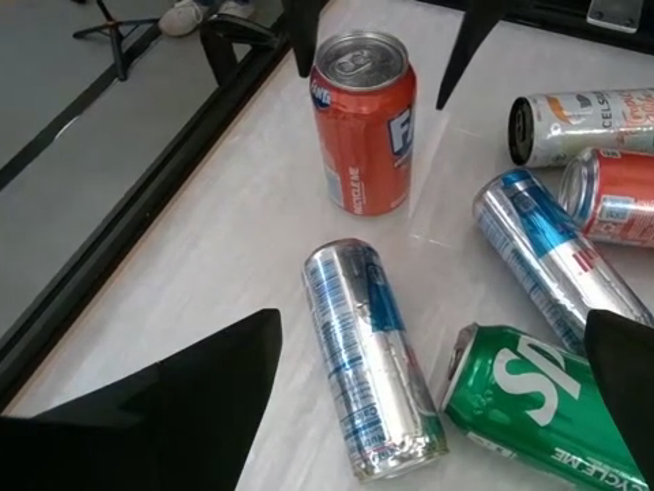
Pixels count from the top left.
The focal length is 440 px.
1. In this picture, how far from the camera is the green can at (523,403)?
0.213 m
2. Give an estimate of the overall length of the red can at (363,77).
0.124 m
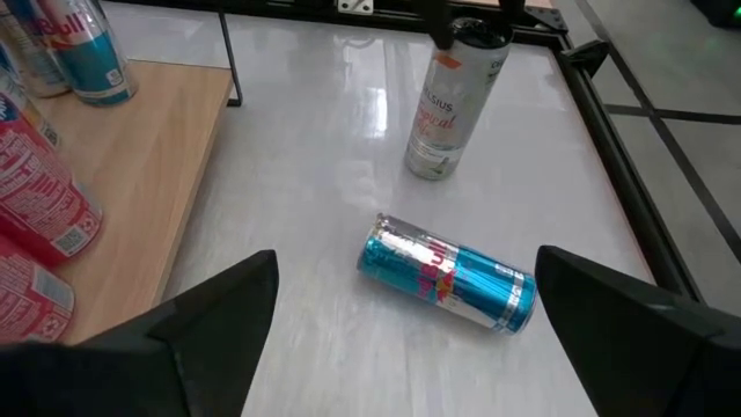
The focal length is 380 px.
3. In this picture, how far from the camera is the silver-and-blue can at (412,260)?
0.292 m
4. Give an estimate of the overall length of the silver-and-blue can at (412,260).
0.135 m
